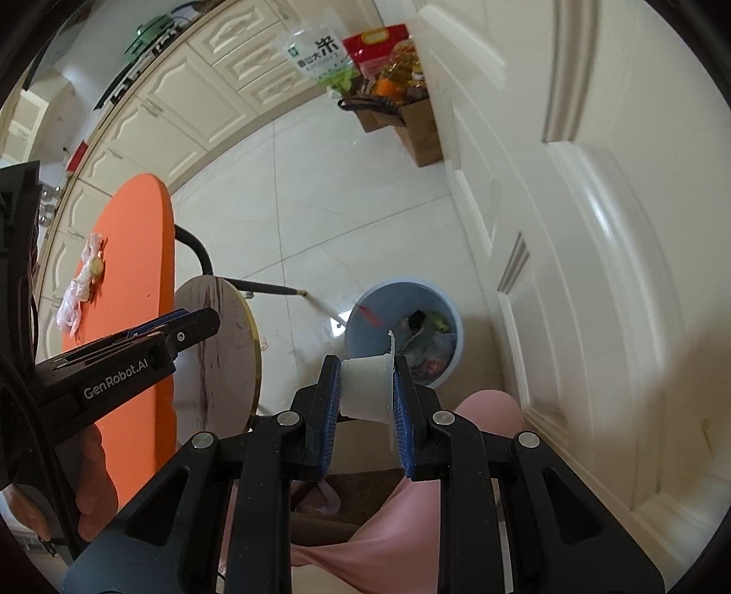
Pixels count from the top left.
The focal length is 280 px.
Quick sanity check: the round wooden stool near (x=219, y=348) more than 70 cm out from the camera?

no

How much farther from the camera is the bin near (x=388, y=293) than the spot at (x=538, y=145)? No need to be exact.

48 cm

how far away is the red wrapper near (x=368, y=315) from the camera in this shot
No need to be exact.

67 cm

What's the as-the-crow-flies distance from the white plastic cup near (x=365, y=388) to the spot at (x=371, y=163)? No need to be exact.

109 cm

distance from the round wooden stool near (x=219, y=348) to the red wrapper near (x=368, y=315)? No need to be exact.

35 cm

